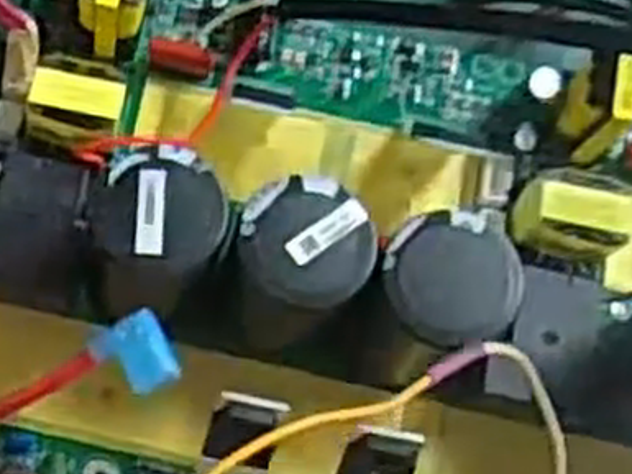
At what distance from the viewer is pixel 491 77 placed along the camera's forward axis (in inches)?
13.15

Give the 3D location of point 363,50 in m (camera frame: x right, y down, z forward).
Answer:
(0.012, -0.049, 0.330)

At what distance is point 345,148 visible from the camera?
32.2 cm

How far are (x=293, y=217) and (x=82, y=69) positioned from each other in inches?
2.81

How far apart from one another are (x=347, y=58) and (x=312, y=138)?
24mm

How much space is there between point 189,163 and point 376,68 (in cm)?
8.6

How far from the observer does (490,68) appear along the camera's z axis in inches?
13.20

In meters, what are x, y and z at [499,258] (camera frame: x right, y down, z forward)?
(0.038, 0.004, 0.276)

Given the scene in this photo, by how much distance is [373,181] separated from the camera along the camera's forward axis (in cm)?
32.1

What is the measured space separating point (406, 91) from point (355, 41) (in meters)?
0.018

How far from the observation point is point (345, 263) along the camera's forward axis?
0.262 m

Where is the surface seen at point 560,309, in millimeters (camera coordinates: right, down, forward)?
(55, 17, 300)

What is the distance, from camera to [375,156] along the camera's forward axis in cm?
32.3

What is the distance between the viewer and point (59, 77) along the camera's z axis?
29.0cm

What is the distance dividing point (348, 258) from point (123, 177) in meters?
0.049

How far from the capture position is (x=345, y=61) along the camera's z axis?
1.076 ft

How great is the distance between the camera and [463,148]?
32.3 cm
